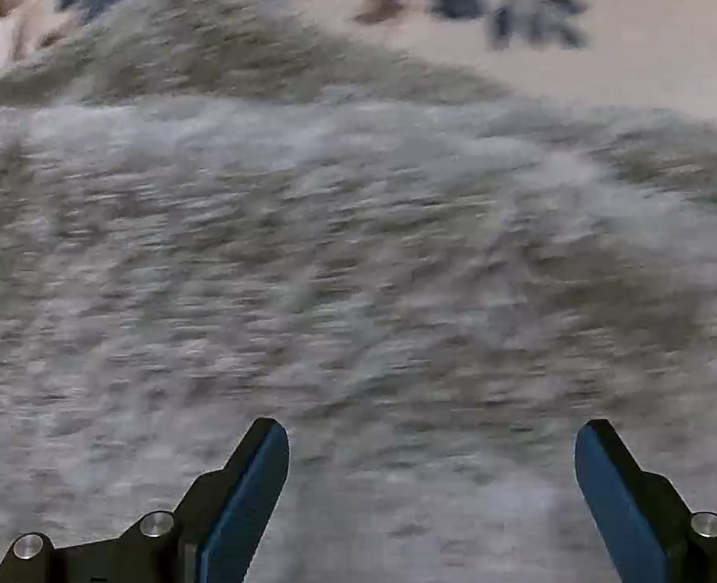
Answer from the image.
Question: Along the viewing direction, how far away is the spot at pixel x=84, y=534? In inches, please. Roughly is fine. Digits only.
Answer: 6

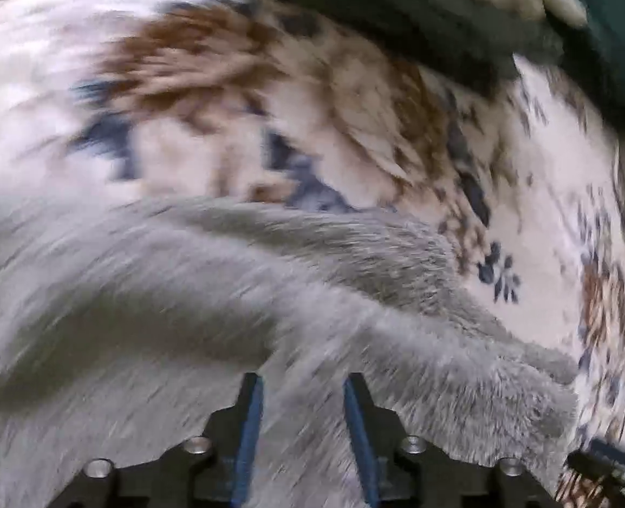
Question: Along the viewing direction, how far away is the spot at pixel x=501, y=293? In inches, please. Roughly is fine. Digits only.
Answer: 11

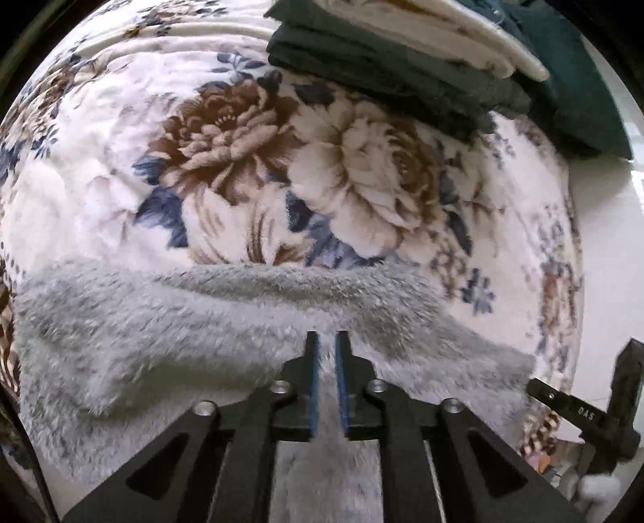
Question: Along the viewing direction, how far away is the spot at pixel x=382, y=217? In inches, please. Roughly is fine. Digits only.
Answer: 9

